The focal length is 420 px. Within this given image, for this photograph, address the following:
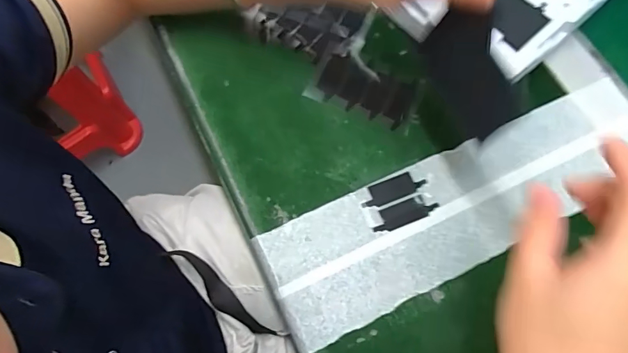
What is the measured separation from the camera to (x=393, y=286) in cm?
31.2

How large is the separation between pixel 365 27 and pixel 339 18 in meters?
0.02

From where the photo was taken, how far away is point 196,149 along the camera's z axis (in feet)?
3.85

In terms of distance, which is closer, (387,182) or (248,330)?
(387,182)

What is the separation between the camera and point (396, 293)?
31.0cm

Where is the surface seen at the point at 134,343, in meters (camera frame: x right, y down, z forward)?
(-0.125, 0.116, 0.295)

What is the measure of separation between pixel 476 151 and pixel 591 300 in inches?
7.39

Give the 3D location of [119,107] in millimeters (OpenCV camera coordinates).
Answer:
(-499, -177, 1085)

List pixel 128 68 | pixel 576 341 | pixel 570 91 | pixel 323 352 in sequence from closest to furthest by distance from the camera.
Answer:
1. pixel 576 341
2. pixel 323 352
3. pixel 570 91
4. pixel 128 68

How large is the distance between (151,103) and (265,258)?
97.3cm

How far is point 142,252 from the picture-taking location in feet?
1.13

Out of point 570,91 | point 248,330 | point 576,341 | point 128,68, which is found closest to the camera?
point 576,341

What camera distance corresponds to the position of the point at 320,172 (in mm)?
340

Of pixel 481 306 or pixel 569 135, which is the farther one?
pixel 569 135

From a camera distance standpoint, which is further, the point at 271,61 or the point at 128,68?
the point at 128,68

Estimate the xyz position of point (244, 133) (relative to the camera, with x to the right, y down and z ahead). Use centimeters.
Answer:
(-5.7, -3.5, 34.8)

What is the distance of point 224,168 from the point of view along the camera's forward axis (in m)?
0.34

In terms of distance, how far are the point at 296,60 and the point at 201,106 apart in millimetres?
93

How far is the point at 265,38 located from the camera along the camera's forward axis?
1.266 feet

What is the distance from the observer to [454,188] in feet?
1.11

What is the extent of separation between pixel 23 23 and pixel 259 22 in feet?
0.61

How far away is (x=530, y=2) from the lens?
14.84 inches

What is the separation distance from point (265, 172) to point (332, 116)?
2.97 inches
